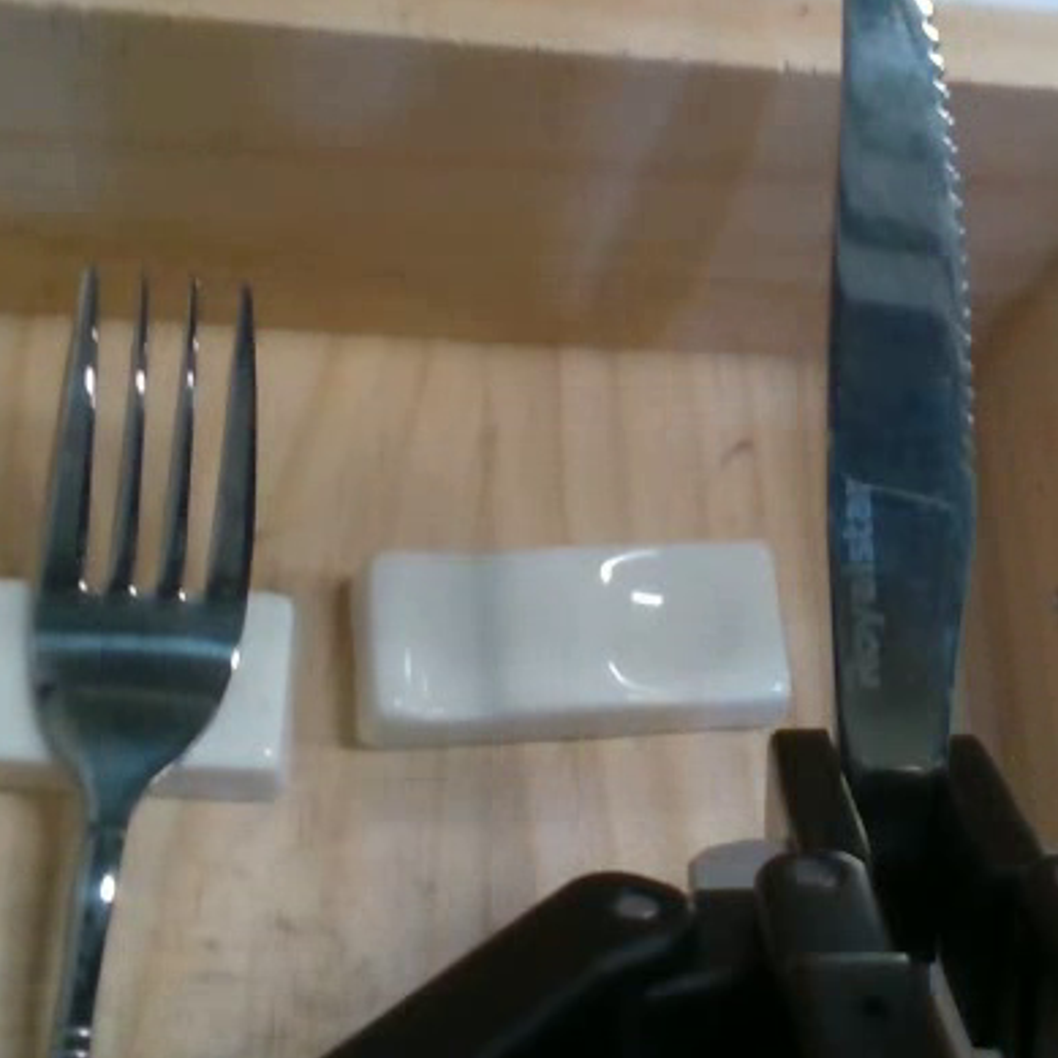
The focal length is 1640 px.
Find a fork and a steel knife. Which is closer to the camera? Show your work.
Fork: pixel (131, 697), depth ≈ 25.8 cm
Steel knife: pixel (898, 371), depth ≈ 17.0 cm
Comparison: 17.0 < 25.8
Closer: steel knife
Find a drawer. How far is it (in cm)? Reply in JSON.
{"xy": [529, 72], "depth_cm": 24.7}
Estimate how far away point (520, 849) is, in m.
0.283
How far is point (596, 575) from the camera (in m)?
0.287
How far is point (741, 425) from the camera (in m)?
0.323
